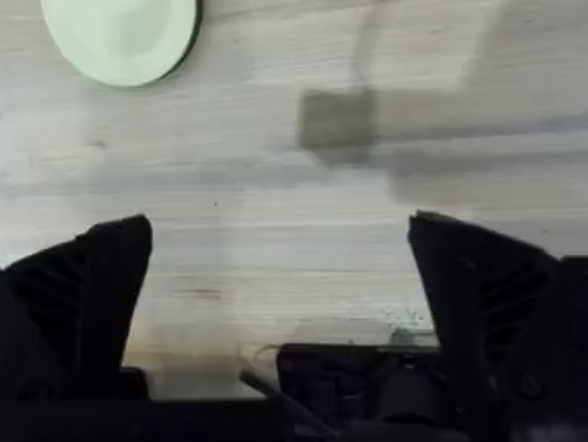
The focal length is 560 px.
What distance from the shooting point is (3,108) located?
1.399ft

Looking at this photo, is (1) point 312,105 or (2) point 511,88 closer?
(2) point 511,88

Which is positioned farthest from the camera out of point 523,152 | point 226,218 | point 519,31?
point 226,218

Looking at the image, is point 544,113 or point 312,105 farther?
point 312,105

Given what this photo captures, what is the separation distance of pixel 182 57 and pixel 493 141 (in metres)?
0.211

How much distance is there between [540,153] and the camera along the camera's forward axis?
353 mm

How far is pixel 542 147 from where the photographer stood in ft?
1.154

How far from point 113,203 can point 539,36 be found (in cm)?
31.7

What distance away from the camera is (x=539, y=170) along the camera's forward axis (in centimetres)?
35.7

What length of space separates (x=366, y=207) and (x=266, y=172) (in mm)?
74

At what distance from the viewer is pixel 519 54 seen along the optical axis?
335 mm

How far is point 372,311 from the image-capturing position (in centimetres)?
41.9

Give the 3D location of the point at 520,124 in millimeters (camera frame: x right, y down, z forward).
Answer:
(139, -60, 349)

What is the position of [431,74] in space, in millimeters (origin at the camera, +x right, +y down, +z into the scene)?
(85, -91, 350)

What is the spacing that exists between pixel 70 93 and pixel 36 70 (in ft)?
0.102

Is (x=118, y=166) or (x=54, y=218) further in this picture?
(x=54, y=218)

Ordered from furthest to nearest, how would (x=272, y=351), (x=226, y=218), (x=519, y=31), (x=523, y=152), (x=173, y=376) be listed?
(x=173, y=376) > (x=272, y=351) > (x=226, y=218) > (x=523, y=152) > (x=519, y=31)

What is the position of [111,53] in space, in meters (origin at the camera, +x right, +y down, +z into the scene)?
(-0.127, -0.117, 0.384)

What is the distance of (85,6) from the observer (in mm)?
377

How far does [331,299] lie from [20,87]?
283 mm

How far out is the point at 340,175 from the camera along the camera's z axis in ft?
1.270

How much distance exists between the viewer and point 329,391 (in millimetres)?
438

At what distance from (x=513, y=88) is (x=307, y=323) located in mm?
220
